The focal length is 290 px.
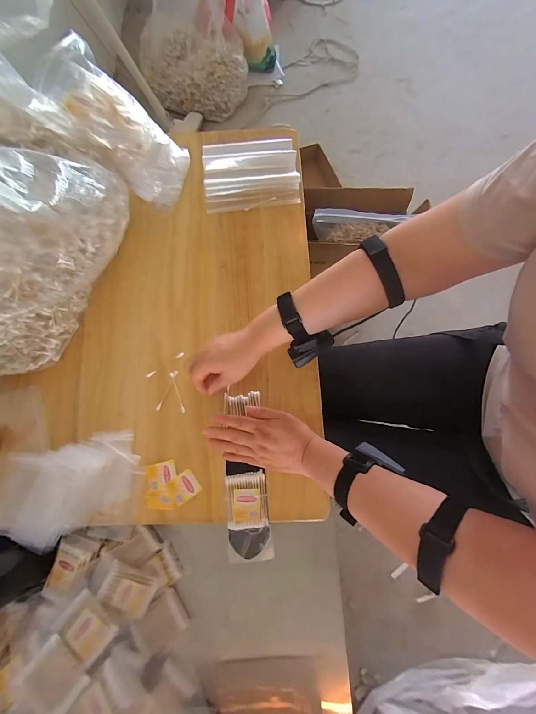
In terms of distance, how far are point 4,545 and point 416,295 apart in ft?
2.17

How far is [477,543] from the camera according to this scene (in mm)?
259

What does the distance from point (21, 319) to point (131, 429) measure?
227 millimetres

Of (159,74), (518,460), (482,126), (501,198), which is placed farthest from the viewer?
(482,126)

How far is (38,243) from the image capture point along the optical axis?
0.40m

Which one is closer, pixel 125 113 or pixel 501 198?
pixel 501 198

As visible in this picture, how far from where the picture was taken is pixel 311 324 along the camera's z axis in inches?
16.13

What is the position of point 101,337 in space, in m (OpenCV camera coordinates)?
(-0.295, -0.036, 0.513)

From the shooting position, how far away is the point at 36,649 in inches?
15.38

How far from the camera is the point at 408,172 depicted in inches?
46.83

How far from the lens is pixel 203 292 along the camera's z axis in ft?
1.75

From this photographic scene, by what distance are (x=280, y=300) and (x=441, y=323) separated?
774 mm

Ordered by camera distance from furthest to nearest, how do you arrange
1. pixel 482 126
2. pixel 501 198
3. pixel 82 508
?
pixel 482 126, pixel 82 508, pixel 501 198

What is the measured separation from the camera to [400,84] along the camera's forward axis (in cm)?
130.0

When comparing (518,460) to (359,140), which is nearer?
(518,460)

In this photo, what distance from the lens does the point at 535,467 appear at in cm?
26.0

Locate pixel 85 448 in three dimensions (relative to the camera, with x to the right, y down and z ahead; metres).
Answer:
(-0.286, 0.143, 0.461)

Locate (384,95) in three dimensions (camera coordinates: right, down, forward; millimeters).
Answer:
(524, -1183, 1289)

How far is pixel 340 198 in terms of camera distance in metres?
0.76

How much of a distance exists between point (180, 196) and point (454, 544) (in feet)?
2.20

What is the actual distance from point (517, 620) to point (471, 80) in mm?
1958

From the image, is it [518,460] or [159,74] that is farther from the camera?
[159,74]

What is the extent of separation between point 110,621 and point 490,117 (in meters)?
2.06
